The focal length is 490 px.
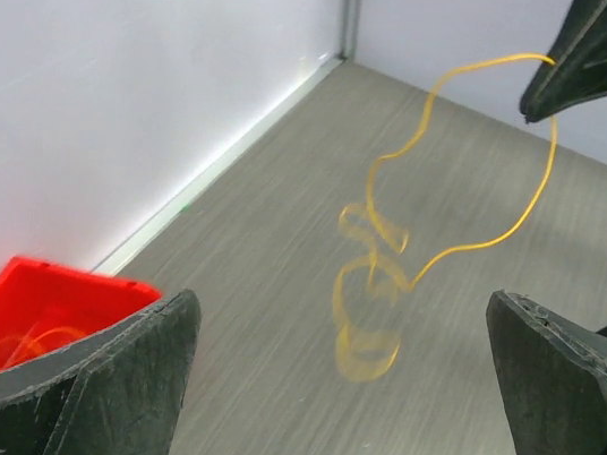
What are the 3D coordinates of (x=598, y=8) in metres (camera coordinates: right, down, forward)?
(0.151, -0.113, 0.236)

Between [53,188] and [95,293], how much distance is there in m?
0.11

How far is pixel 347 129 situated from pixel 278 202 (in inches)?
7.45

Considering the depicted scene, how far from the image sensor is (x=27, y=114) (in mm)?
464

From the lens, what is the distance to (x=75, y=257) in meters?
0.59

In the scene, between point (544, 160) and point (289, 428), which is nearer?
point (289, 428)

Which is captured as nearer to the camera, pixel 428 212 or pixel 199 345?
pixel 199 345

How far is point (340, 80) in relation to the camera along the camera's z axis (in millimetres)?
862

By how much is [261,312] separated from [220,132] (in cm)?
29.5

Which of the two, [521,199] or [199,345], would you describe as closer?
[199,345]

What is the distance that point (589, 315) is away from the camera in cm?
56.8

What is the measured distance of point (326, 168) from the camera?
722 millimetres

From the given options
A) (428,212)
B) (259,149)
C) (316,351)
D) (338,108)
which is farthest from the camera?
(338,108)

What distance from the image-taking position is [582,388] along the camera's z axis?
8.4 cm

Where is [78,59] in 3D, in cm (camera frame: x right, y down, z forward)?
(-20.7, -15.6, 48.3)

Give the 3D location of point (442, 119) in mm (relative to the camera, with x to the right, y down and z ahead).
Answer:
(233, -181, 804)

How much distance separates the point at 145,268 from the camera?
60.5 centimetres

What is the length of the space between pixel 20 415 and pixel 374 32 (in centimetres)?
91.9

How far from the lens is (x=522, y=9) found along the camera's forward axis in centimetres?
72.3

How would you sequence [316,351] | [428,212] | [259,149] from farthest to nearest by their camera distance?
[259,149] → [428,212] → [316,351]

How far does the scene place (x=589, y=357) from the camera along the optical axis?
8.5 cm

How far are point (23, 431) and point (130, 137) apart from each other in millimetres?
548

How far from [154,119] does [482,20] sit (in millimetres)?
532
